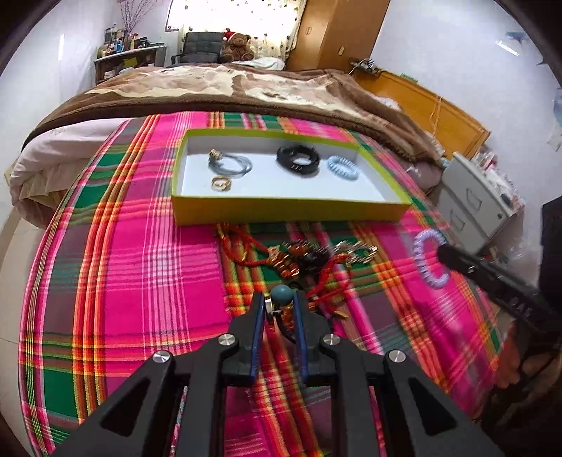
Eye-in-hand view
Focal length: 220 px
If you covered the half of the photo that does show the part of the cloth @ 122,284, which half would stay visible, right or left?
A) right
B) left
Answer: A
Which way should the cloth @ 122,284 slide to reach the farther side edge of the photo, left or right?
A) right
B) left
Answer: A
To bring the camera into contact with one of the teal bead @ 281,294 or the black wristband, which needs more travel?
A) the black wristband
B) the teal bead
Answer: A
